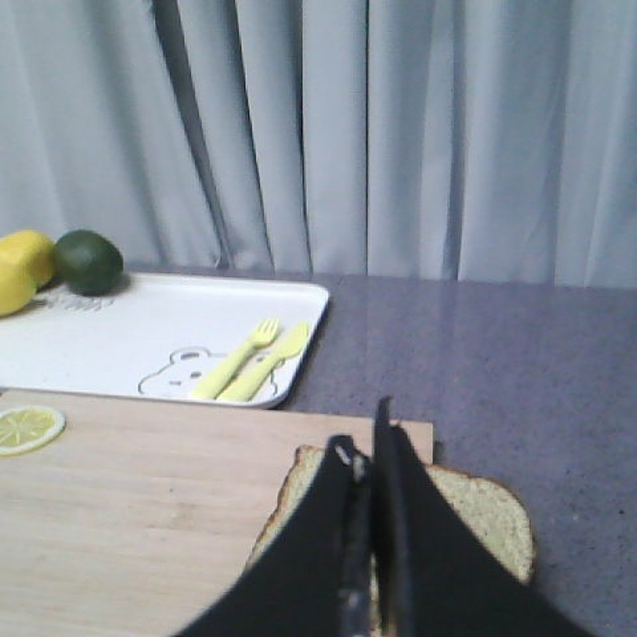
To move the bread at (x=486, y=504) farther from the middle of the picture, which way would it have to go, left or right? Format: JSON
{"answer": "right"}
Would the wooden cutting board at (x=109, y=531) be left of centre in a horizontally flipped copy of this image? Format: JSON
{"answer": "no"}
